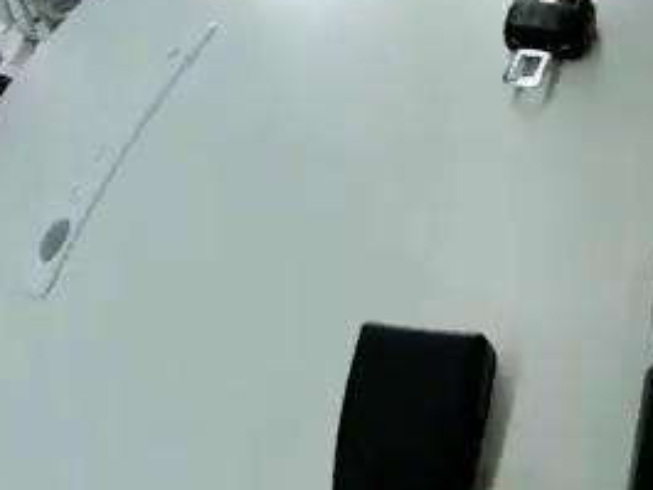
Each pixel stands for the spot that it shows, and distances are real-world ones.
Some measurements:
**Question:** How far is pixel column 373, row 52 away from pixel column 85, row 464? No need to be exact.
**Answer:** I'd say 31 cm.

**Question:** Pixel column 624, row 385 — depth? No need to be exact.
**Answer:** Roughly 16 cm.

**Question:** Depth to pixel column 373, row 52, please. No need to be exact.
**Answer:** Roughly 34 cm.

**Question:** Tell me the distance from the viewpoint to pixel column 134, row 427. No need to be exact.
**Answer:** Close to 25 cm.

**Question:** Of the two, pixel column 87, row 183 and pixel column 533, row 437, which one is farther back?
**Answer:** The more distant is pixel column 87, row 183.

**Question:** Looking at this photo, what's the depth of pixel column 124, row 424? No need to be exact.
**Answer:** 25 cm from the camera.

